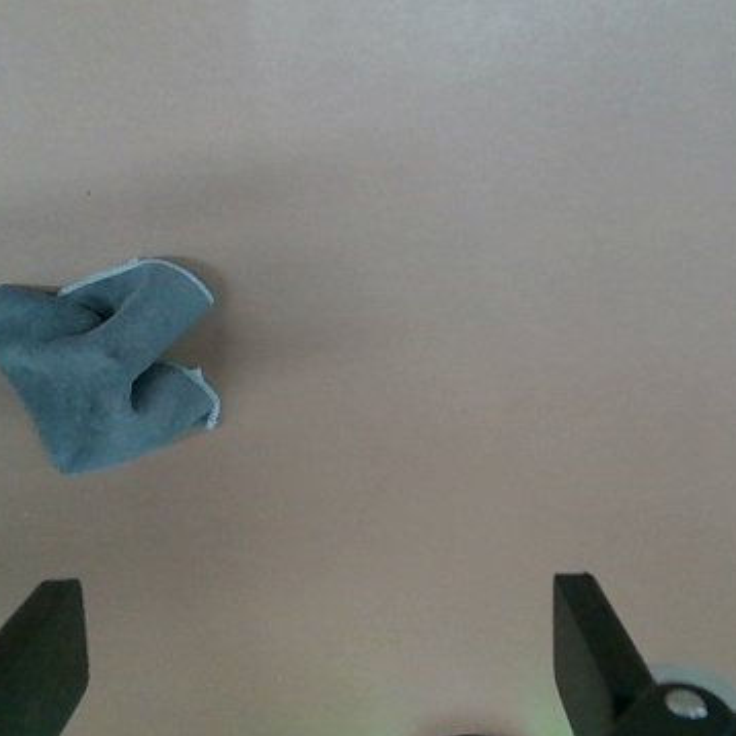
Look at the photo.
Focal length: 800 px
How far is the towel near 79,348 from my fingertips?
40.3 cm
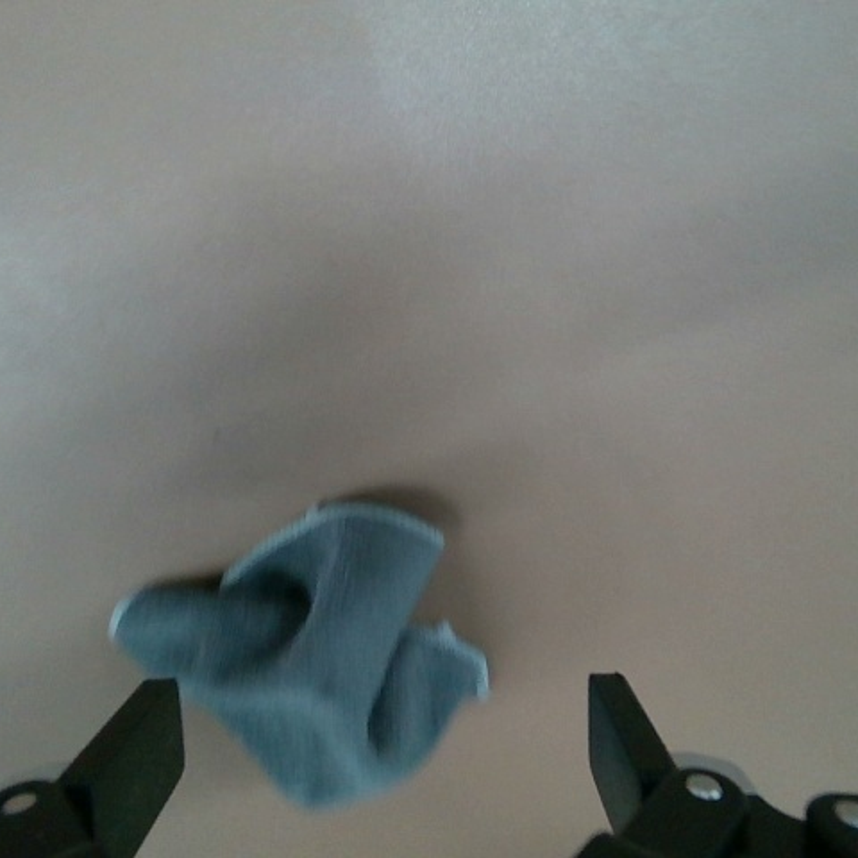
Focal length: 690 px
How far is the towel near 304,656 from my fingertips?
14.1 cm
